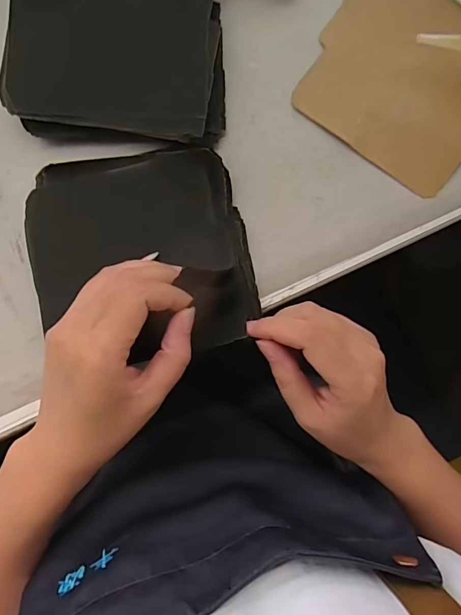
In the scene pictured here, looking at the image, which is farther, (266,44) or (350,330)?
(266,44)

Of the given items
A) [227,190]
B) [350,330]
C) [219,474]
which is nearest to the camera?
[350,330]

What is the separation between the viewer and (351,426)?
0.26 meters

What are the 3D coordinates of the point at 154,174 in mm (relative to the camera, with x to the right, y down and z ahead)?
(-52, -92, 280)

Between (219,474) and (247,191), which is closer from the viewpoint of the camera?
(247,191)

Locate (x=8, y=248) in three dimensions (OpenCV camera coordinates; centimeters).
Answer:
(-16.1, -4.3, 29.2)

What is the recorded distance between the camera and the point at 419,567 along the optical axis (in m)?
0.23

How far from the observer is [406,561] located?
0.23 meters

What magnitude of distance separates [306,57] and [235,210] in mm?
122

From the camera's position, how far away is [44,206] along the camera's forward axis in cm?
28.1

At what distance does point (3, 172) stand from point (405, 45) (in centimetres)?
30.1

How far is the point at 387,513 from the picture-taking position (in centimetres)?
27.4

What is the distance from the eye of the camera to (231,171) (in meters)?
0.29

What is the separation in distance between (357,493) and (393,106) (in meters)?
0.28

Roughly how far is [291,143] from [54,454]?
0.841 feet

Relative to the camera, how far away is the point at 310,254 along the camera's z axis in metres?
0.29

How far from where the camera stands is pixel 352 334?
9.94 inches

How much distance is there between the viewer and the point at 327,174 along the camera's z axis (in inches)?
11.28

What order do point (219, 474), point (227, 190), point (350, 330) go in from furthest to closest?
point (219, 474)
point (227, 190)
point (350, 330)

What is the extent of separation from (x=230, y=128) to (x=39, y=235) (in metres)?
0.15

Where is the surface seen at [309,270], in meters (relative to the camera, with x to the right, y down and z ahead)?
(0.056, -0.027, 0.288)

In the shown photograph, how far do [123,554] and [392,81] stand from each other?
0.36 metres

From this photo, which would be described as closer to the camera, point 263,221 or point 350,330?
point 350,330
